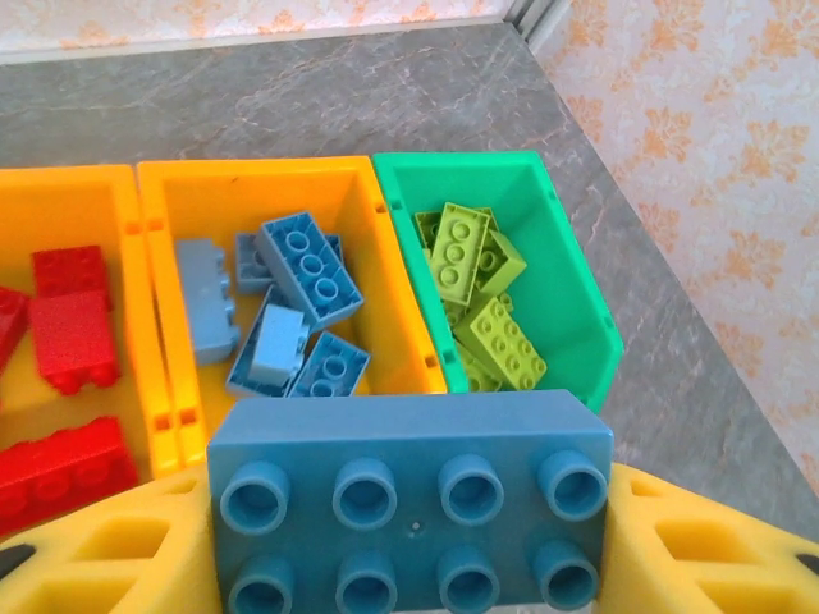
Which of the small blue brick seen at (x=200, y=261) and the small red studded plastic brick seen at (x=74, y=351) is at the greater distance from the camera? The small blue brick is more distant.
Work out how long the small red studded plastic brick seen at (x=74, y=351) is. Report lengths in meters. Probably 0.045 m.
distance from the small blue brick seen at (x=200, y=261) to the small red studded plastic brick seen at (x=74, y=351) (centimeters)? Around 7.4 cm, point to point.
